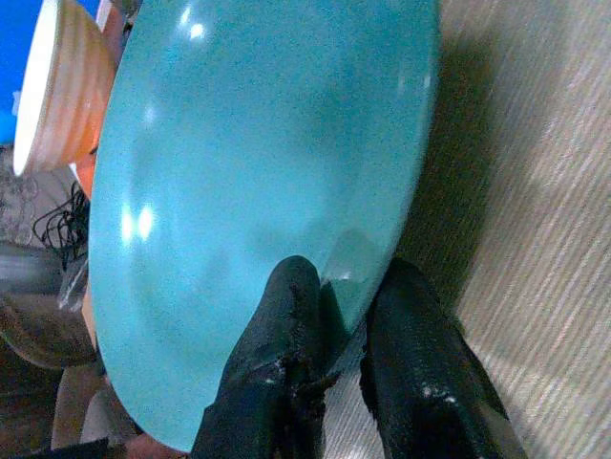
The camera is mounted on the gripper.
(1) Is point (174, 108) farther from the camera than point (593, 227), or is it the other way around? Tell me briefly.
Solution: Point (174, 108) is more distant.
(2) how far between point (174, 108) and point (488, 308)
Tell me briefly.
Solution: About 17.3cm.
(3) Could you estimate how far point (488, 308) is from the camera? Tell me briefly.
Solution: I'd estimate 10.1cm.
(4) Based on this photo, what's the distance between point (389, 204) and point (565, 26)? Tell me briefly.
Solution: ~7.3cm
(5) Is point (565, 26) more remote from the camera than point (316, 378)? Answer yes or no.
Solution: Yes
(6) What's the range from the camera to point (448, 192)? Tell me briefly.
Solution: About 11.4cm.
